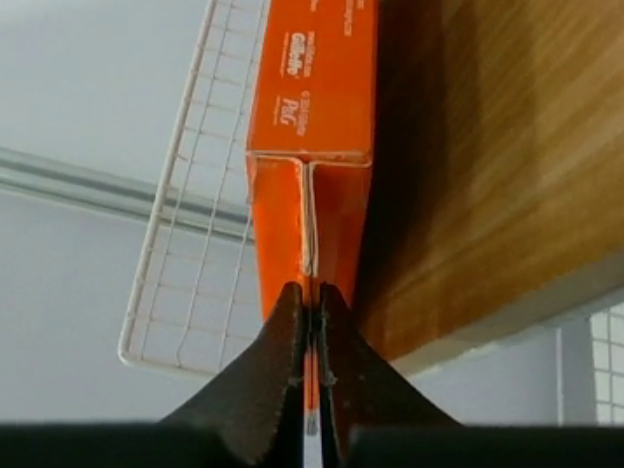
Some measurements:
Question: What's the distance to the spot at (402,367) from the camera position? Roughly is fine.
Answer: 17 centimetres

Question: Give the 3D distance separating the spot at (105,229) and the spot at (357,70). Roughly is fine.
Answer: 59 centimetres

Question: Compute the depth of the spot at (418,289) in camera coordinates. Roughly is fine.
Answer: 17 centimetres

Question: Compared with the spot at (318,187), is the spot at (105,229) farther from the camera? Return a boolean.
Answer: True

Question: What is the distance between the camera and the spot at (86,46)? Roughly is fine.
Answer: 51 centimetres

